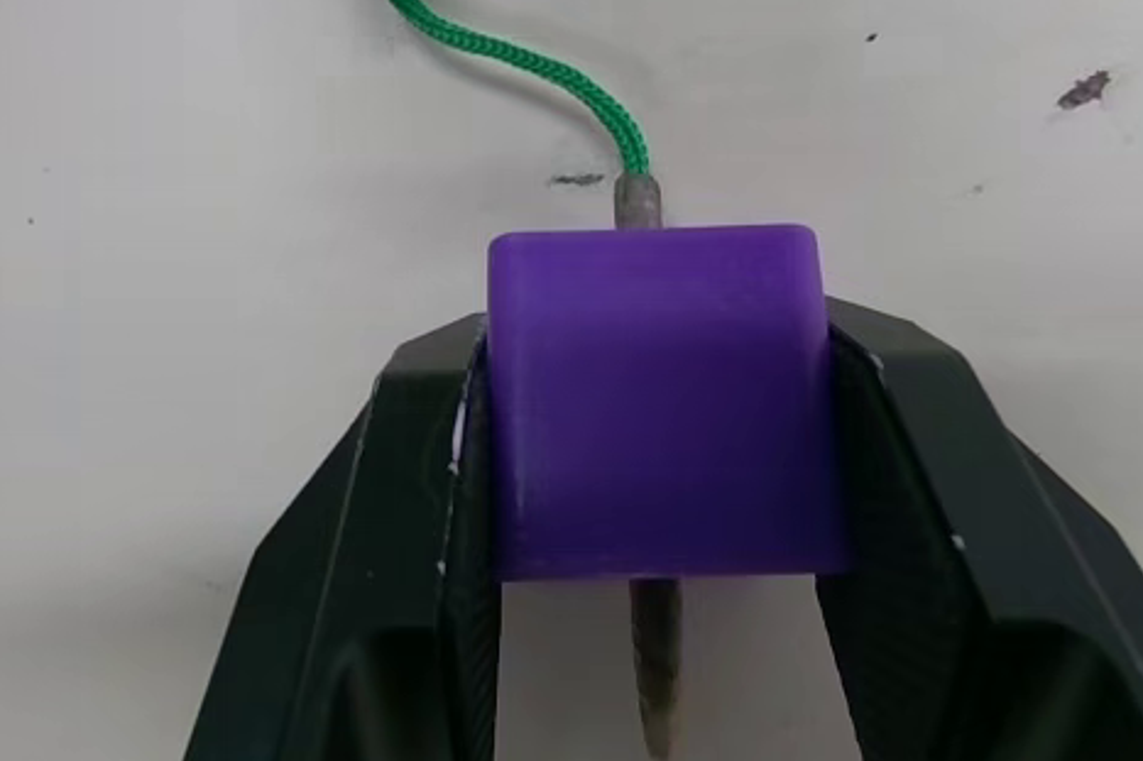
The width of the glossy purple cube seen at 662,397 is 2.8 cm.
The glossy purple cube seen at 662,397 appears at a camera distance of 7.8 cm.
